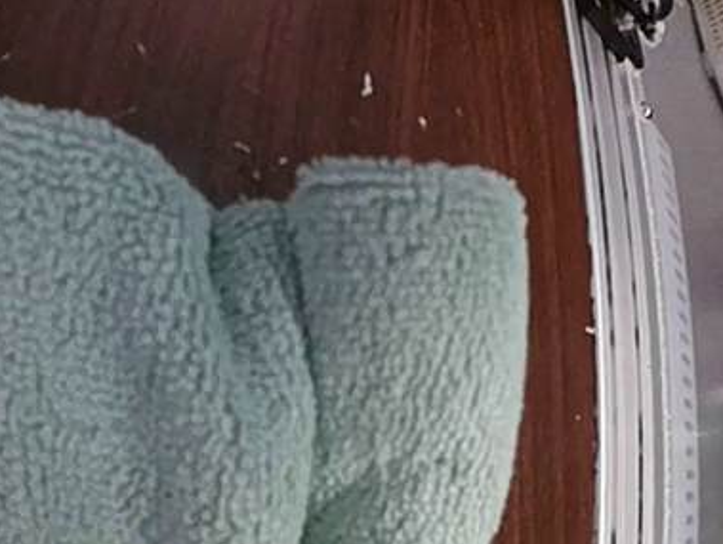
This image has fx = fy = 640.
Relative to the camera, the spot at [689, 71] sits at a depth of 48.2 centimeters.
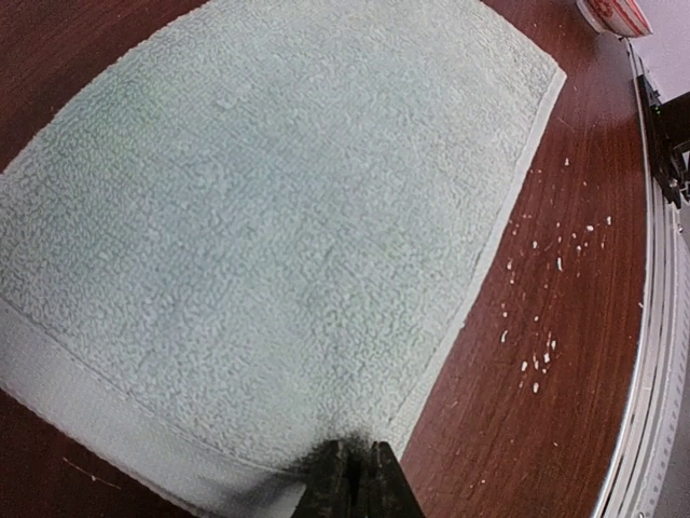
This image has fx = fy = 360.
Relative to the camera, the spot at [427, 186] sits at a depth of 11.7 centimeters.
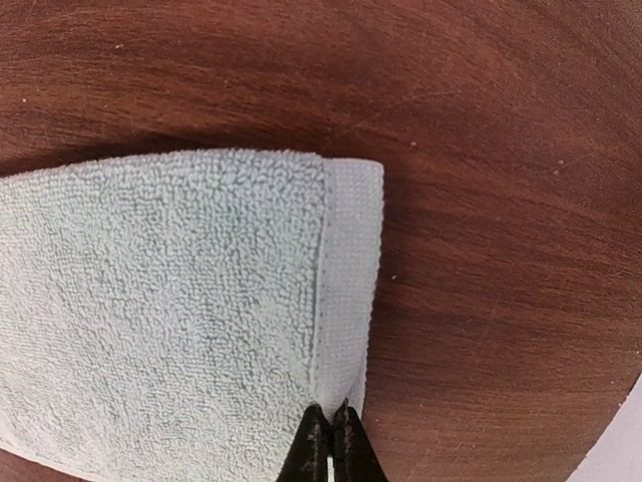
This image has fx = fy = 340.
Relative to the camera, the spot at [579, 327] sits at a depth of 10.0 centimeters.
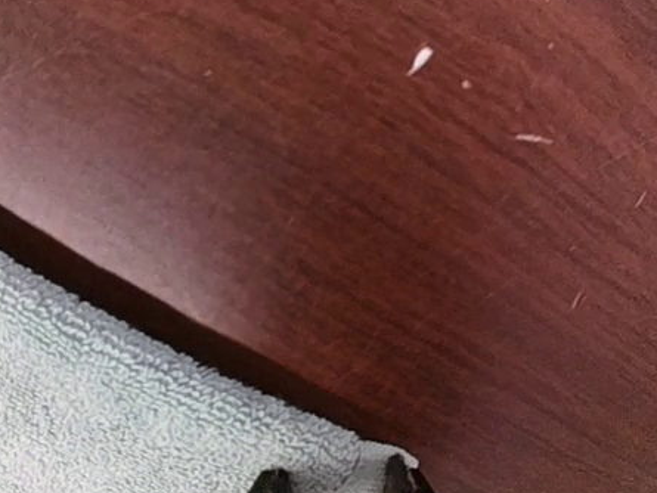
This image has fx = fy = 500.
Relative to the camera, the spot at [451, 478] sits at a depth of 9.8 centimeters.
